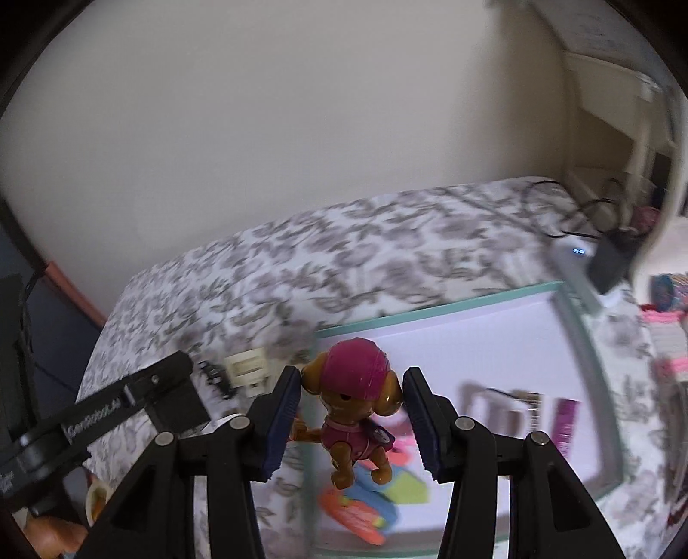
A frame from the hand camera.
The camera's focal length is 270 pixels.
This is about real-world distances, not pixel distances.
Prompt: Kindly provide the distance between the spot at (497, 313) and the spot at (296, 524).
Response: 306 mm

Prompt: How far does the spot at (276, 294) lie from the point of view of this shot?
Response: 386 mm

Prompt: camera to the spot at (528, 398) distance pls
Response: 186 mm

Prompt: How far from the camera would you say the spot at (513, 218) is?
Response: 335 mm

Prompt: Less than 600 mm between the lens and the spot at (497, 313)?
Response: yep

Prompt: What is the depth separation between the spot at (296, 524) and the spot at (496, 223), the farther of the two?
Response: 151 mm

